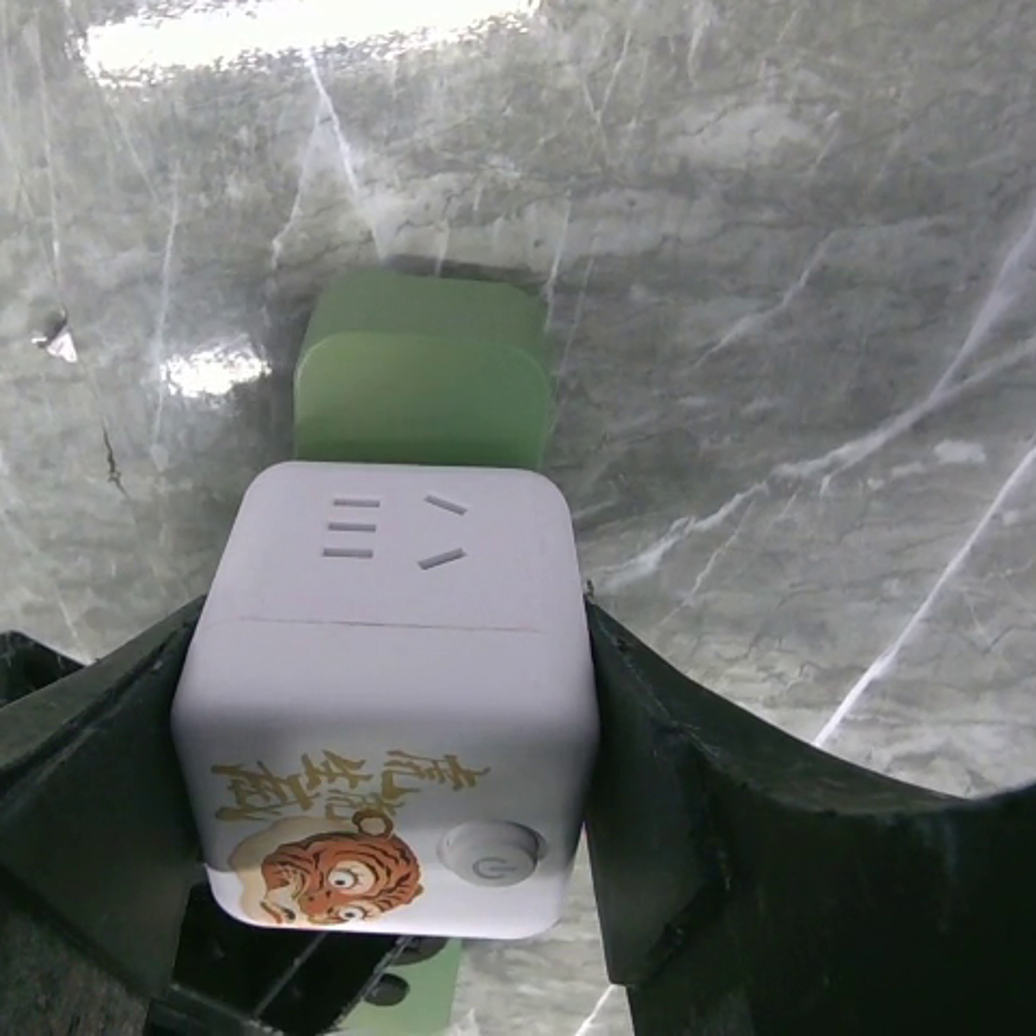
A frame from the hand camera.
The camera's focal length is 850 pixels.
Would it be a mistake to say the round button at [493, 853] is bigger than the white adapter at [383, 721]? yes
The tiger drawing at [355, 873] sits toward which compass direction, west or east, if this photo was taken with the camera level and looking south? east
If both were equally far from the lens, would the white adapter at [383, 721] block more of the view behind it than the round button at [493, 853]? yes
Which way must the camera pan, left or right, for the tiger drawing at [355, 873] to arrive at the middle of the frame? left
